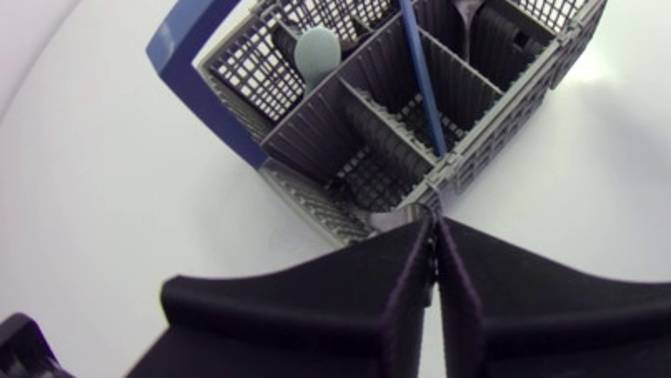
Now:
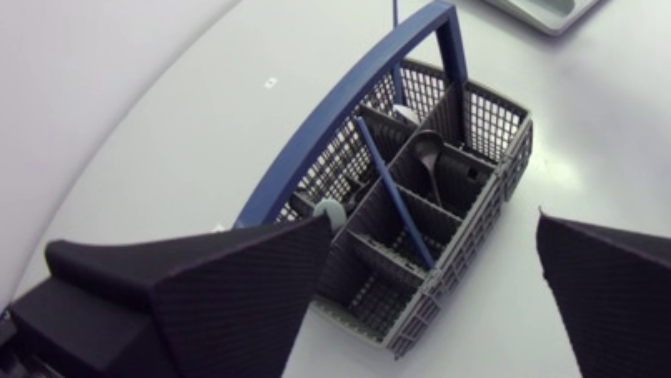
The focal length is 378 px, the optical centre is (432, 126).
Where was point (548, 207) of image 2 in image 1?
[592, 112]
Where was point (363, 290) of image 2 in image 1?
[348, 167]
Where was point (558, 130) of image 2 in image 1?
[617, 28]
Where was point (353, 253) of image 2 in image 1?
[342, 113]
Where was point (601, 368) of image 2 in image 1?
on the gripper
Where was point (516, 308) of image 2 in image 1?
[532, 228]
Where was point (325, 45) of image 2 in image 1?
out of view
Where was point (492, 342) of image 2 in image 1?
hidden
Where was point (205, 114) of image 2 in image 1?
out of view
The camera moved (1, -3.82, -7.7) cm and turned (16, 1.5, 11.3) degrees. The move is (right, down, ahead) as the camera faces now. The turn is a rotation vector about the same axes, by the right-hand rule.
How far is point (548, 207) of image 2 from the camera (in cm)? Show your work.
In image 1: (592, 112)
Lens distortion: too large to triangulate
Estimated depth ≈ 37.7 cm
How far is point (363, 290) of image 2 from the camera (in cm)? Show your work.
In image 1: (348, 167)
Lens distortion: too large to triangulate
Estimated depth ≈ 34.0 cm
